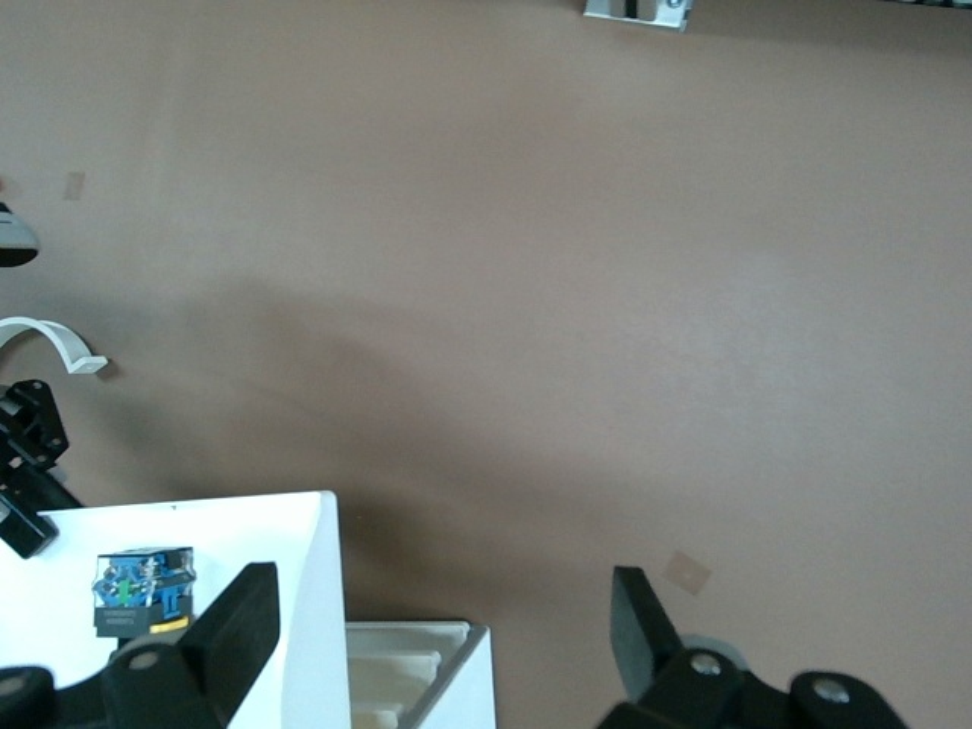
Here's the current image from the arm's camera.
- how much further forward from fingertips to the drawer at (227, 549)
- 13.8 centimetres forward.
- If I want the fingers aimed exactly at the button, how do I shift them without going forward?
- Jog 15.9 centimetres left and 6.5 centimetres down.
- How far must you still advance to be level with the button?
- Around 11.7 centimetres to go.
